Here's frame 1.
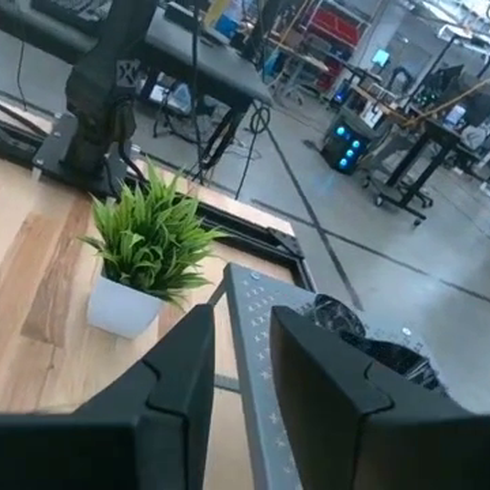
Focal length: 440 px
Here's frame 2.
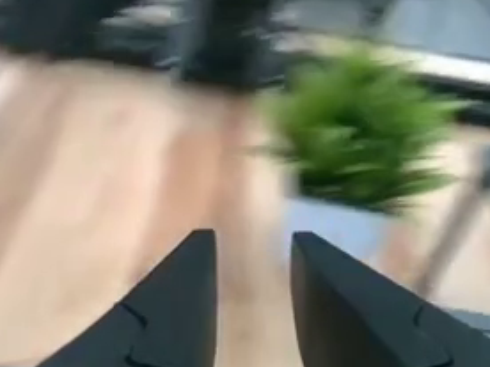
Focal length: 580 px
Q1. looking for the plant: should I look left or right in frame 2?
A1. right

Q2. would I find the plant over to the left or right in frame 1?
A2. left

